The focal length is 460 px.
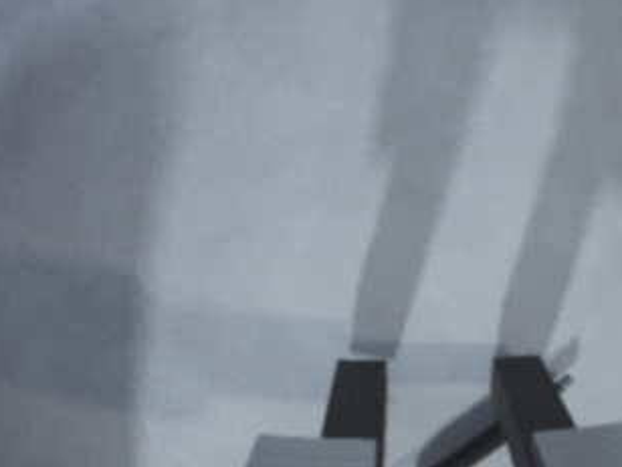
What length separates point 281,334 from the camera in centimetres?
13.4

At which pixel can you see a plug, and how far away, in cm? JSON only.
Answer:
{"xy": [469, 453], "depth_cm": 10.9}

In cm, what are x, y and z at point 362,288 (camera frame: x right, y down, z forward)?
(1.5, 1.6, 13.1)

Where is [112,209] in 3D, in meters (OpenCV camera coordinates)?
(-0.073, -0.008, 0.158)

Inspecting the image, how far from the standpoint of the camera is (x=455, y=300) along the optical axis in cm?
12.4

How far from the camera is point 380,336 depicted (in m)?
0.127

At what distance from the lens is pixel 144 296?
14.8cm

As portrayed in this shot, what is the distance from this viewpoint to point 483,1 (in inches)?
5.46

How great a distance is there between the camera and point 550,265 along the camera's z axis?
11.8cm

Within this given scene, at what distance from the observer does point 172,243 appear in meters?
0.149

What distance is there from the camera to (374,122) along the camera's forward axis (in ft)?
0.457
